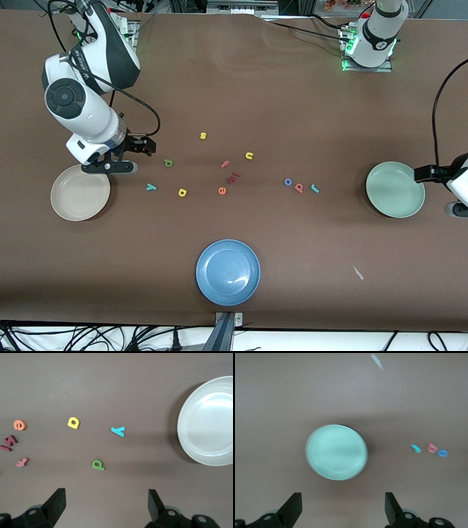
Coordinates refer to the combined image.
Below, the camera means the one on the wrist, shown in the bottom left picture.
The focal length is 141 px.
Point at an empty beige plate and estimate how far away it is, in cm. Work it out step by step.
Pixel: (209, 425)
Opposite edges: (204, 383), (204, 464)
Size in the image = 464 - 383 = 81 px
Actual size ≈ 18.3 cm
Distance from the camera = focal length × actual size / size in the image = 141 × 18.3 / 81 = 31.9 cm
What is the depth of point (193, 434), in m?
0.334
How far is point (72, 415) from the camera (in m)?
0.339
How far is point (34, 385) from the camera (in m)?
0.326
